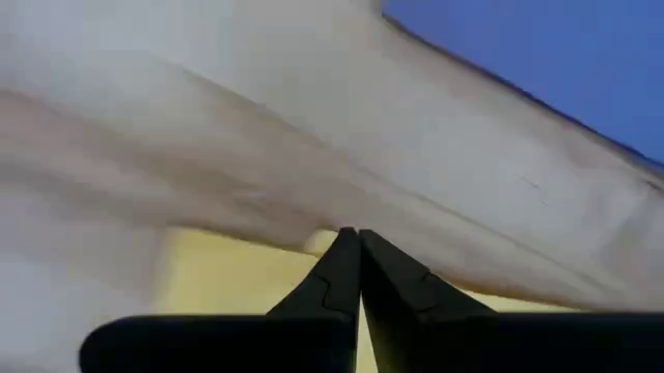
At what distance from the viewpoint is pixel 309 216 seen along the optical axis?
0.134 m

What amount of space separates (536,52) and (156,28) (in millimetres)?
135

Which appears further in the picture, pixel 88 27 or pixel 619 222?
pixel 619 222

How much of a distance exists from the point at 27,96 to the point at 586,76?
0.202m

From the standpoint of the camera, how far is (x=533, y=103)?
5.22 inches

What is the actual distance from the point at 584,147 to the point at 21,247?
229mm

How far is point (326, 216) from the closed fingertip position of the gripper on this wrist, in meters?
0.030

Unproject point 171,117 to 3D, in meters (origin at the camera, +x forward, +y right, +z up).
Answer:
(0.120, -0.058, 0.025)

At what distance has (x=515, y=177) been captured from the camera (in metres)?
0.139

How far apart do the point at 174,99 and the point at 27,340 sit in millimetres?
116

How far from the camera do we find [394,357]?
0.070 metres

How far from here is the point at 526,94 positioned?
0.129m

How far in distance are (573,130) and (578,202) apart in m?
0.032

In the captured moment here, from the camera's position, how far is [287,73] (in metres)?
0.121

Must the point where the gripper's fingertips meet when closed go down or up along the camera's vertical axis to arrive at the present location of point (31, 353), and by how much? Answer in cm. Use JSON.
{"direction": "down", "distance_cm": 5.0}

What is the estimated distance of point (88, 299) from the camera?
13.4 centimetres

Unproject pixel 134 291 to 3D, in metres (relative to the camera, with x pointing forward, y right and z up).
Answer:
(0.135, -0.080, -0.042)

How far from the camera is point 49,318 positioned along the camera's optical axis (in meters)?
0.134

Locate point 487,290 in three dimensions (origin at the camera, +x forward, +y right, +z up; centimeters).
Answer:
(15.0, 6.9, -4.6)

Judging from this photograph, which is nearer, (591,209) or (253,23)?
(253,23)

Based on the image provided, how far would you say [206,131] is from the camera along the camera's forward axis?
0.123 meters

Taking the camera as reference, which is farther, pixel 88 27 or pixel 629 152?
pixel 629 152

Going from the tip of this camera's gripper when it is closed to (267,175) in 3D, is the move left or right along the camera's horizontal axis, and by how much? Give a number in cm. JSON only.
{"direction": "left", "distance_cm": 3.5}

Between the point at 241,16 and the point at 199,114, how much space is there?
3.7cm

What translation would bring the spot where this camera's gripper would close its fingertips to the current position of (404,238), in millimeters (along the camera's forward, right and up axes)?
(31, 19, -3)
